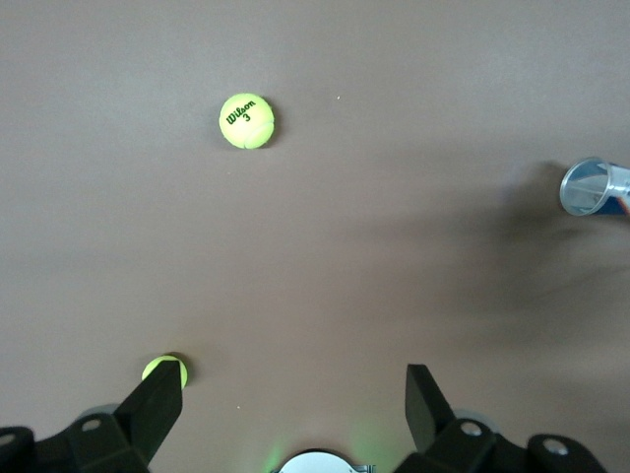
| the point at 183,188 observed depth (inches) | 22 |
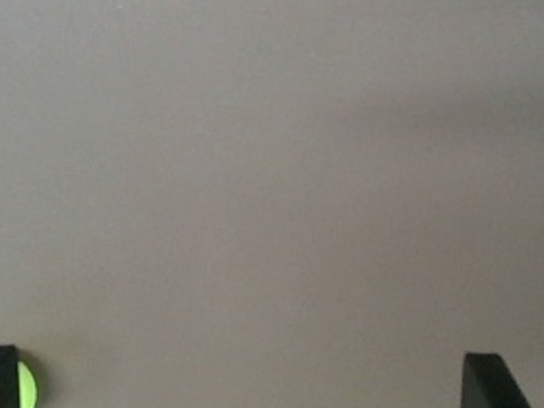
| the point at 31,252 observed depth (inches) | 25 |
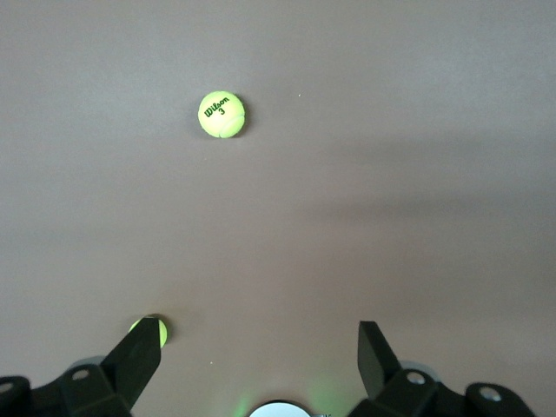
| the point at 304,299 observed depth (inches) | 25 |
